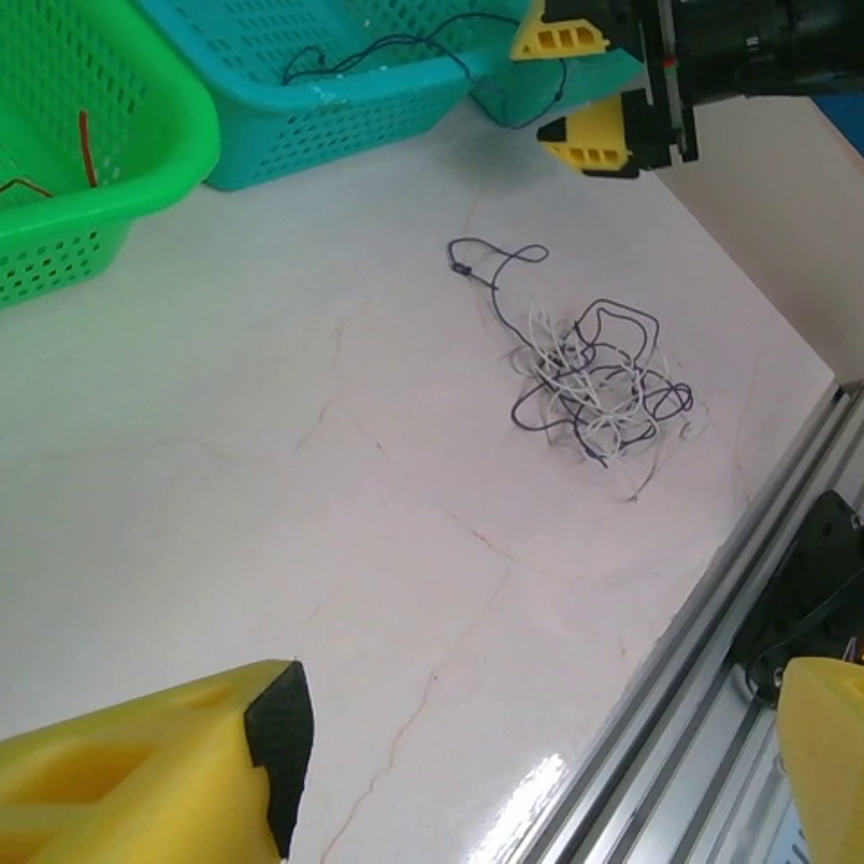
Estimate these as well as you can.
**For alignment with the teal basket at column 281, row 126, what lateral step should the arm take? Use inches. A rough figure will do. Write numbers in words.**
Five inches left

**What's the distance between the gripper's fingertips and the green basket at column 36, row 62? Use inches. A rough figure will do. Write numbers in words.**
Sixteen inches

**Distance from the jaw tips to the teal basket at column 281, row 126 along the approach axis? Use inches. A rough figure will do. Write numbers in words.**
Thirteen inches

**How much up-down offset separates the teal basket at column 281, row 126 from the TCP's approach line in the tool frame? Use inches. A rough figure will do. Write numbers in words.**
Two inches up

